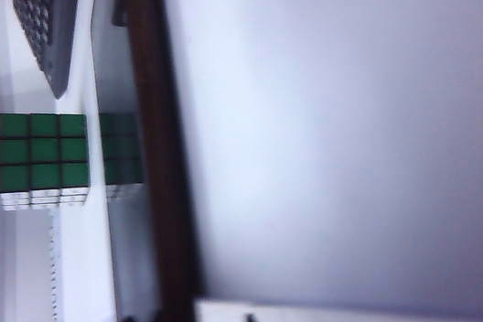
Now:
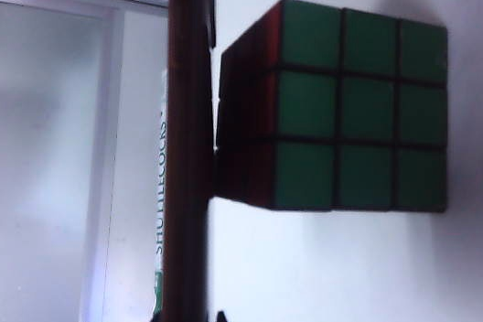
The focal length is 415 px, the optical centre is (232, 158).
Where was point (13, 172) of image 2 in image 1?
out of view
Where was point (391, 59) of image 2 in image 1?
[55, 129]
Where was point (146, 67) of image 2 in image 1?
hidden
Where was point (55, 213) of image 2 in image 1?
out of view
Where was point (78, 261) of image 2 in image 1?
out of view
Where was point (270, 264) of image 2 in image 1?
[80, 266]
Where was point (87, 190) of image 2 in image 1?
out of view
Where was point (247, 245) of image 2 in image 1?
[76, 266]
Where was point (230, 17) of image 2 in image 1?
hidden
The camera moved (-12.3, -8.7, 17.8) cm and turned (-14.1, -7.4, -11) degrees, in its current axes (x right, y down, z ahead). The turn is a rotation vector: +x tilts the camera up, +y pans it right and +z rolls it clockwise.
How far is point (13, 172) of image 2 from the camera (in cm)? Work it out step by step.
Match in image 1: out of view, so can't triangulate
Depth ~ 64.4 cm
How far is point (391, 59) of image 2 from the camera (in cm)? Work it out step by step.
Match in image 1: (55, 129)
Lens distortion: small
Corrected for the turn = (55, 129) rotated by (14.1, 7.4, 11) degrees = (126, -3)
Parallax in x = 126 - 391 = -265 px
Pixels from centre = 126 - 232 = -106 px
Depth = (focal length * move right - pixels from centre * move ahead) / parallax = (415 * (-12.3) - (-106) * 17.8) / (-265) = (-5104.5 - (-1886.8)) / (-265) = -3217.7 / (-265) = 12.1 cm
